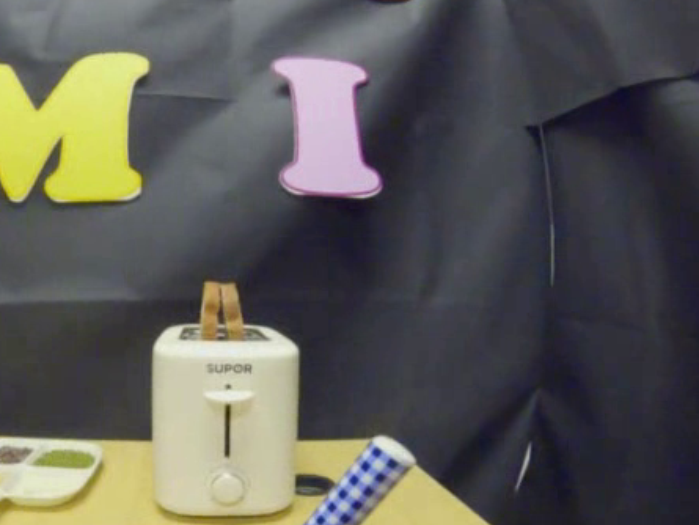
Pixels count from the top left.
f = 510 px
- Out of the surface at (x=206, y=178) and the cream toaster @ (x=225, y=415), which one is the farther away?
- the surface at (x=206, y=178)
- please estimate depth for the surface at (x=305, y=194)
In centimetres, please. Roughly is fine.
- 81 cm
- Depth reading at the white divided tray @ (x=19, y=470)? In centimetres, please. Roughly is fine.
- 40 cm
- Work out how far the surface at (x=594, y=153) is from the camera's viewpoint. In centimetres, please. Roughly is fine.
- 81 cm
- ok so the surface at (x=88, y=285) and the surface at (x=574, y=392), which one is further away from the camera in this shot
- the surface at (x=574, y=392)
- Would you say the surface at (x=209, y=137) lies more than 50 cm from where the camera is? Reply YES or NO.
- YES
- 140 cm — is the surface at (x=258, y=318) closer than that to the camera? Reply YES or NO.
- YES
